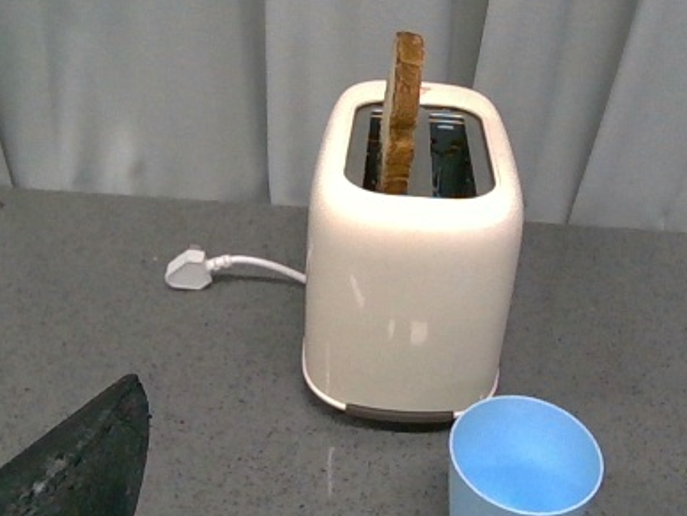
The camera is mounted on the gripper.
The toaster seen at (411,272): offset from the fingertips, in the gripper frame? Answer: 12 millimetres right / 134 millimetres down / 270 millimetres forward
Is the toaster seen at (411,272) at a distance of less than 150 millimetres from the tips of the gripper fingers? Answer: no
